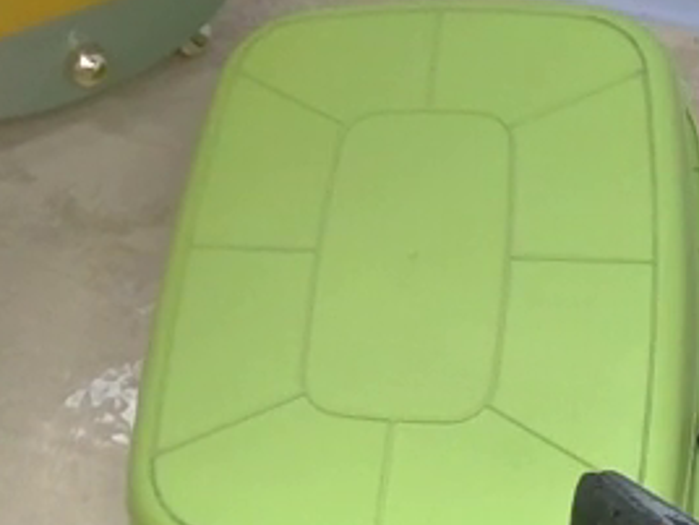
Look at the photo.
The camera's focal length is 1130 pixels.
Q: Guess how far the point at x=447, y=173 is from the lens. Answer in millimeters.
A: The point at x=447, y=173 sits about 585 millimeters away.
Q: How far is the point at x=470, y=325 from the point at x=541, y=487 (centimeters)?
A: Best guess: 8.5 centimeters.
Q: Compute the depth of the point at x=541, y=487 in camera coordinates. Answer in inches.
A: It's about 20.1 inches away.
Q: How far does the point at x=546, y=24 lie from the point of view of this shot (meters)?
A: 0.641 meters, roughly.
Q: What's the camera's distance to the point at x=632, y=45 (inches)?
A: Estimated at 25.1 inches.
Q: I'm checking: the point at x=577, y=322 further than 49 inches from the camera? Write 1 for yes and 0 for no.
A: 0
